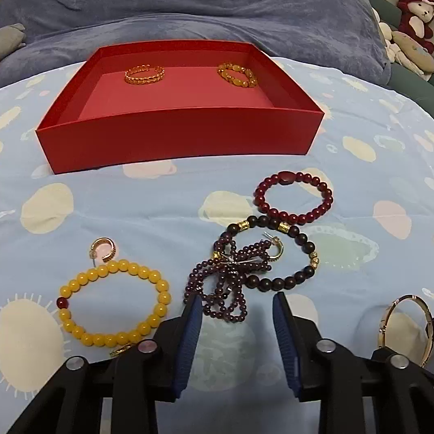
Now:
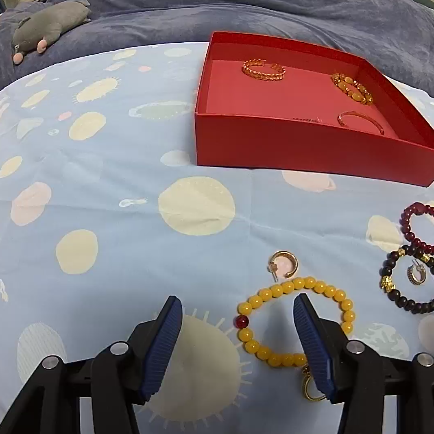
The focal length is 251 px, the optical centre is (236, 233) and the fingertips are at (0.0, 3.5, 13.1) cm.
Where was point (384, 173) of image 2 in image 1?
[245, 147]
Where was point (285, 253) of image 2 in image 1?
[105, 239]
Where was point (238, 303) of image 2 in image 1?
[61, 287]
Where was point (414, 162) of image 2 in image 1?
[280, 128]
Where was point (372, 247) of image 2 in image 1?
[206, 224]
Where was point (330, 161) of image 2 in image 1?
[181, 146]
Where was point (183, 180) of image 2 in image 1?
[41, 189]
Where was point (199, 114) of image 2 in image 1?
[39, 129]
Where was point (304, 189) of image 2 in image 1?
[139, 178]
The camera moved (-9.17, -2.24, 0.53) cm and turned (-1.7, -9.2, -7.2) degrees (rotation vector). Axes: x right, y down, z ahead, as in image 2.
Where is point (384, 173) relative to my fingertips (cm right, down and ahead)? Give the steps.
Same point in image 1: (245, 147)
Lens distortion: too large to triangulate
Depth: about 19.5 cm
Right of the camera: about 13.4 cm
Down from the camera: about -5.4 cm
Offset = (right, down, depth) - fingertips = (13.4, -5.4, 19.5) - (0.0, 3.5, 13.1) = (13.4, -8.9, 6.4) cm
Would closing now pinch that exact spot? no
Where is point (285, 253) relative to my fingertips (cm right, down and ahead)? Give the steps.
Same point in image 1: (105, 239)
Lens distortion: too large to triangulate
Depth: about 15.6 cm
Right of the camera = (x - centre x) * depth / focal length = (285 - 236) * 15.6 / 251 = 3.0 cm
Down from the camera = (y - centre y) * depth / focal length = (253 - 233) * 15.6 / 251 = 1.2 cm
Offset = (right, down, depth) - fingertips = (3.0, 1.2, 15.6) - (0.0, 3.5, 13.1) = (3.0, -2.3, 2.5) cm
Would closing now pinch that exact spot? no
